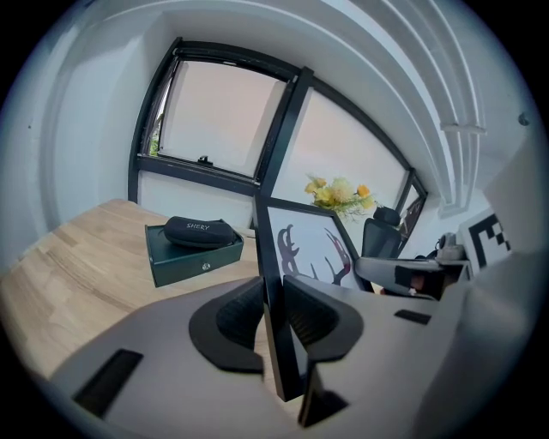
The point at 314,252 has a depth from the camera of 14.5 centimeters.
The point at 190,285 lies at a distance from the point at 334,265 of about 29.4 centimeters.
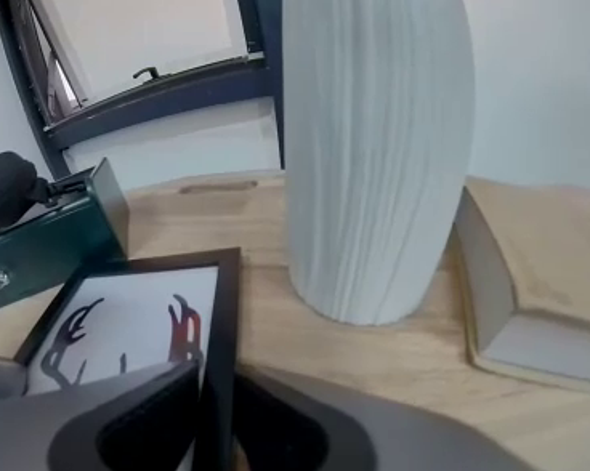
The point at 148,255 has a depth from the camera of 19.1 centimeters.
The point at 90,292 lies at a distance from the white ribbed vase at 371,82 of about 19.8 centimeters.
